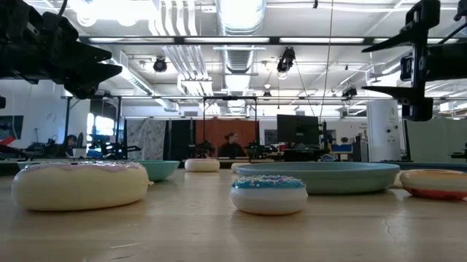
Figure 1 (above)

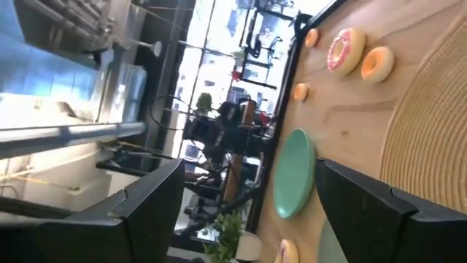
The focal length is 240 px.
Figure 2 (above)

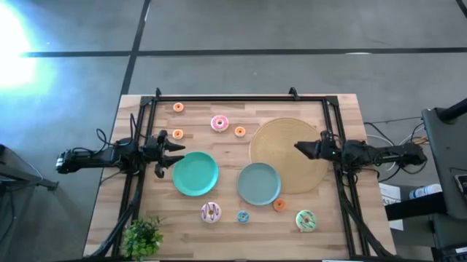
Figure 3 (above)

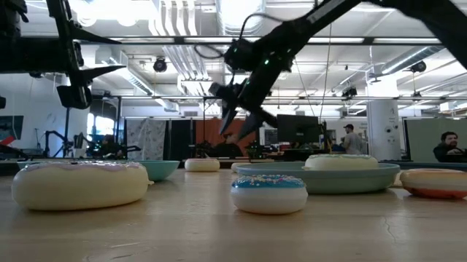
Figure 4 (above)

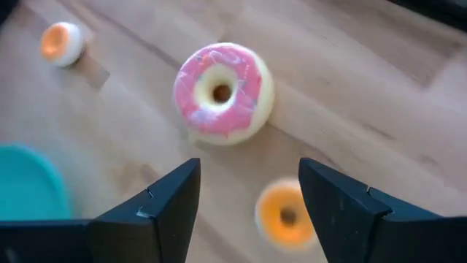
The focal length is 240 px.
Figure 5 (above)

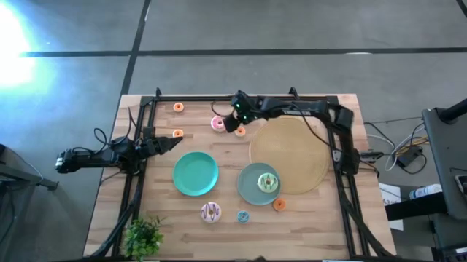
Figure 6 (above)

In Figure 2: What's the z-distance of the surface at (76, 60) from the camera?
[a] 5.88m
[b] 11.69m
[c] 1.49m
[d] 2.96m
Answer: d
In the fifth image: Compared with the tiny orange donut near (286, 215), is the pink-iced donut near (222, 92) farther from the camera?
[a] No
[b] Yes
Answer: b
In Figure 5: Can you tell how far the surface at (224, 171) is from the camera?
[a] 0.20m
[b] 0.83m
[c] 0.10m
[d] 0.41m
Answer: a
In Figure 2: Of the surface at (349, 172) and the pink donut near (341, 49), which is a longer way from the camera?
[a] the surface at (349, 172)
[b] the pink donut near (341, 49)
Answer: b
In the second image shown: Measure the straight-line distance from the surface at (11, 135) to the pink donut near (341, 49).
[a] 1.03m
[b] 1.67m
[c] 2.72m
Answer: c
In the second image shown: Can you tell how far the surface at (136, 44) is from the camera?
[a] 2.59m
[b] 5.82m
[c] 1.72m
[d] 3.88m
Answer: d
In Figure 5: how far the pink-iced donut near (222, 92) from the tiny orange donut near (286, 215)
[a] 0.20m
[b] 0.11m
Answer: b
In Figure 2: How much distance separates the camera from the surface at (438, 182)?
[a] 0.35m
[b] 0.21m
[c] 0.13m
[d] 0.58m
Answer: b
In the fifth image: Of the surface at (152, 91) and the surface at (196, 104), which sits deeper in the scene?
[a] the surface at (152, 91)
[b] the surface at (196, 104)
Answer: a
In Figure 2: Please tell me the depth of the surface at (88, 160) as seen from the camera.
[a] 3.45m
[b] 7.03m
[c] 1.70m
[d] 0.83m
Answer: a
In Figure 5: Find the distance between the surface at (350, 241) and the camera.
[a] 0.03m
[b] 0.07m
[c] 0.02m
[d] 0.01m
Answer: b
